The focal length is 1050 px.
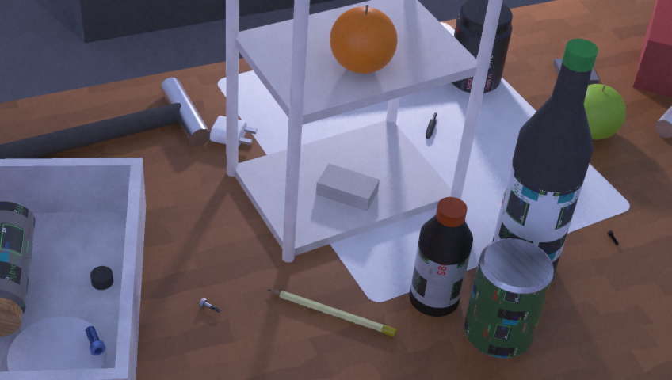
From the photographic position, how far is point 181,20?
9.515ft

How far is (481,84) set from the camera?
112.4 centimetres

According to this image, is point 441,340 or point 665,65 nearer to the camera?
point 441,340

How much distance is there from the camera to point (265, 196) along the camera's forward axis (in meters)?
1.221

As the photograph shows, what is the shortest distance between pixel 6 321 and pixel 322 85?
39.0 cm

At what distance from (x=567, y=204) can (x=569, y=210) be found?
0.039 ft

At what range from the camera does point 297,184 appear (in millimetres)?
1087

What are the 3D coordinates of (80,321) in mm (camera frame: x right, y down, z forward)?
(-263, 136, 1076)

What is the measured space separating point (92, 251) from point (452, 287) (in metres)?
0.396

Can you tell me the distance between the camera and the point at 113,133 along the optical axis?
1.279 meters

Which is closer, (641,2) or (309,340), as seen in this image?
(309,340)

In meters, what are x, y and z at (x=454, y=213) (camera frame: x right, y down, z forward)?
(0.118, 0.023, 1.041)

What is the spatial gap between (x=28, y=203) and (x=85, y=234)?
0.074 m

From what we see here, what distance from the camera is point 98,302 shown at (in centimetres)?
110.1

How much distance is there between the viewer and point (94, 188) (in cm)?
117.1

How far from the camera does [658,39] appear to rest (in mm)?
1395

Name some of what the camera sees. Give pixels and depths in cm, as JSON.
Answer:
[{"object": "block", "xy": [347, 187], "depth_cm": 121.4}, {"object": "hammer", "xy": [117, 127], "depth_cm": 127.9}, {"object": "bolt", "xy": [94, 341], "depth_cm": 103.9}, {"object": "coaster", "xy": [55, 347], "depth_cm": 105.0}]

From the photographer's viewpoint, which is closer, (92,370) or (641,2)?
(92,370)
